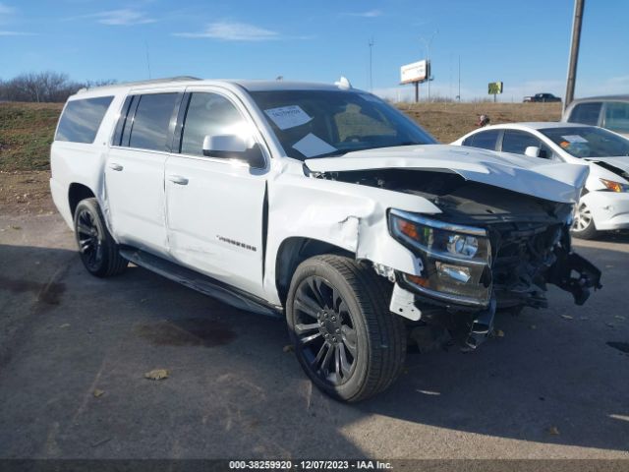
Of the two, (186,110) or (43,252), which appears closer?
(186,110)

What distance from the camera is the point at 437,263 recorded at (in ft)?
9.63

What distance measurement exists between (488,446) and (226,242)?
2153 mm

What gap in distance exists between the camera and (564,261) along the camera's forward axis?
392 centimetres

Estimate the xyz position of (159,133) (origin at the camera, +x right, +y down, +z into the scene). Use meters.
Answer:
(-1.32, -0.88, 4.86)

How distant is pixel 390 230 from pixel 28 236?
6.83 metres

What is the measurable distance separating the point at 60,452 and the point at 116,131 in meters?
3.31

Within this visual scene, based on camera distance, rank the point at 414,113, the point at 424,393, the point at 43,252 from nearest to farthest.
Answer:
the point at 424,393
the point at 43,252
the point at 414,113

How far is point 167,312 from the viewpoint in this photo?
5055mm

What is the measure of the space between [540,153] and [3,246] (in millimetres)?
6695

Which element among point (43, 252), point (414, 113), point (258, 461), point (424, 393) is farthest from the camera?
point (414, 113)

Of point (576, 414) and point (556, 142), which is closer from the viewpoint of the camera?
point (576, 414)

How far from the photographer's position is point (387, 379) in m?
3.22

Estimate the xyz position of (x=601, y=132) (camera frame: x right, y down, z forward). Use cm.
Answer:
(415, -150, 820)

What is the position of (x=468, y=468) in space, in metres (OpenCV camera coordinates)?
(0.77, 1.17, 2.86)

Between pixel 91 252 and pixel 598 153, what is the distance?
6.52m

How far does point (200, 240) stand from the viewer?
4.30 m

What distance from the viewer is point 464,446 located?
304 centimetres

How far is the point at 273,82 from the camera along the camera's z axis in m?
4.57

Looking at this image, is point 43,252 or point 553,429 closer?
point 553,429

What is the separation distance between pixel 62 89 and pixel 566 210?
6634 centimetres

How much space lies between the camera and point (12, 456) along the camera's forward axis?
2949mm

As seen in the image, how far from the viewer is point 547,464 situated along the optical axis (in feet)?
9.43
